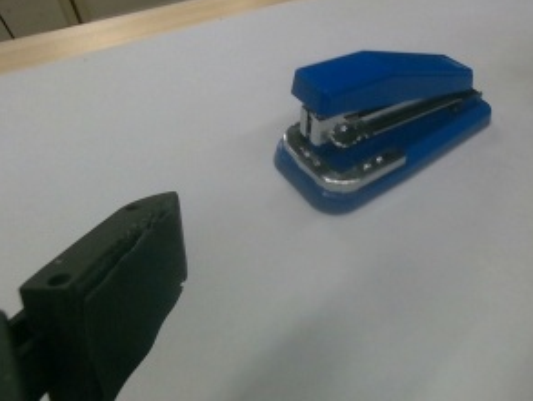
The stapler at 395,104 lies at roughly 0.199 metres from the camera.
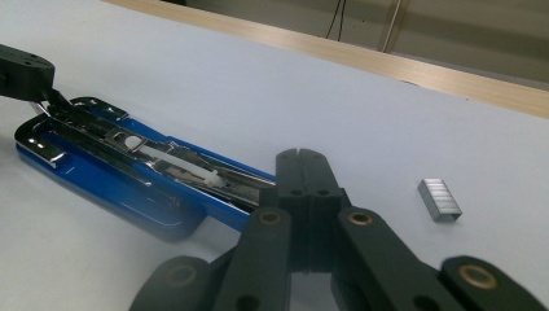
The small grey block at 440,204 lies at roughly 0.154 metres from the camera.
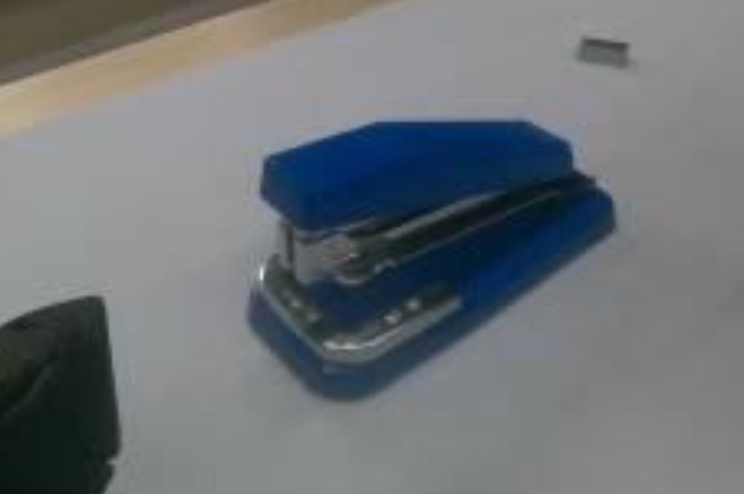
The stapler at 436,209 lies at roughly 0.220 metres from the camera.
